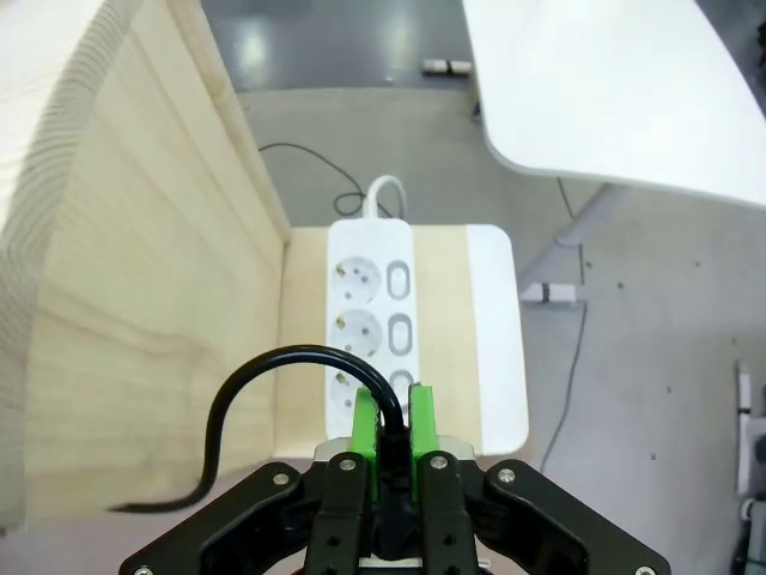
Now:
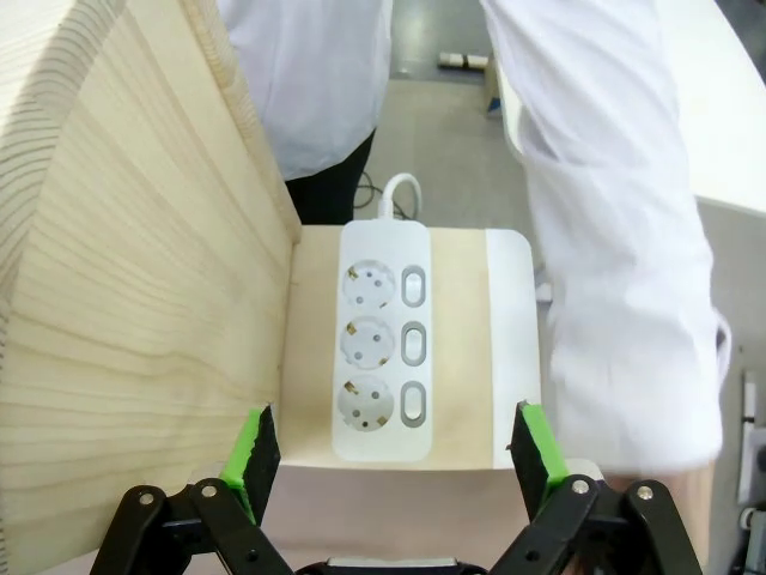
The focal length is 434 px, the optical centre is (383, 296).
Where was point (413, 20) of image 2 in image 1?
[396, 29]
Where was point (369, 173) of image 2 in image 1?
[356, 179]
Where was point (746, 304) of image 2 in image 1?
[735, 296]
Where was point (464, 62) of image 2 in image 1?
[448, 68]
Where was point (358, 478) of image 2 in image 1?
hidden
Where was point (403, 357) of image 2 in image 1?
[391, 348]
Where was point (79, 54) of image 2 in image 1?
[95, 67]
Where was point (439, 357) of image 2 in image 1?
[425, 346]
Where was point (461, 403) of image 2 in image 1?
[448, 390]
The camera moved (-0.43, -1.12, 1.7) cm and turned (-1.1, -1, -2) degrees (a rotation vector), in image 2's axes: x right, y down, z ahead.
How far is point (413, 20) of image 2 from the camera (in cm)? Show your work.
Match in image 1: (396, 29)
Lens distortion: too large to triangulate
Estimated depth ≈ 165.5 cm
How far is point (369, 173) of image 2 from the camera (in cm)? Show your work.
Match in image 1: (356, 179)
Lens distortion: small
Without the rotation = (356, 179) rotated by (1.1, 1, 2) degrees = (368, 169)
Disparity in y = 169 - 173 = -4 px, too small to triangulate
Estimated depth ≈ 142.2 cm
